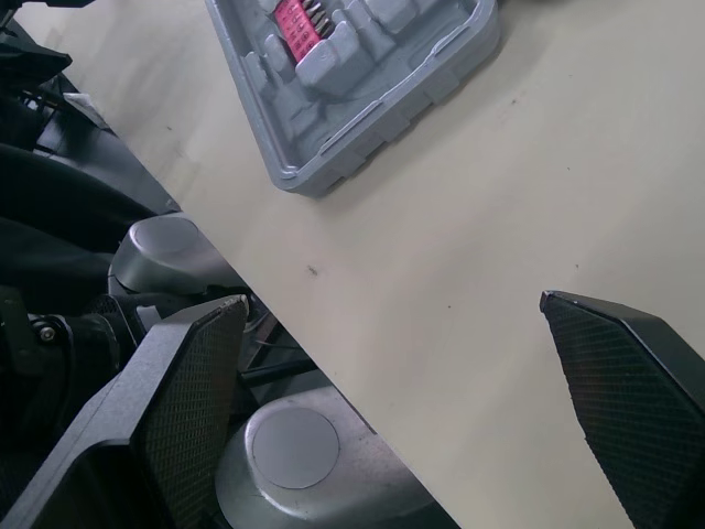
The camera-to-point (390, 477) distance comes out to 27 centimeters.
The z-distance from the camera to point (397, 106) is 18 centimeters.
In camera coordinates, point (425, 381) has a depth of 17 centimeters.
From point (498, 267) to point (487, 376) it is 4 centimeters.
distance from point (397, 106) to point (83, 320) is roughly 23 centimeters
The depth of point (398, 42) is 20 centimeters.
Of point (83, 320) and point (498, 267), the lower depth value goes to point (498, 267).
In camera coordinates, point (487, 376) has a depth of 15 centimeters.
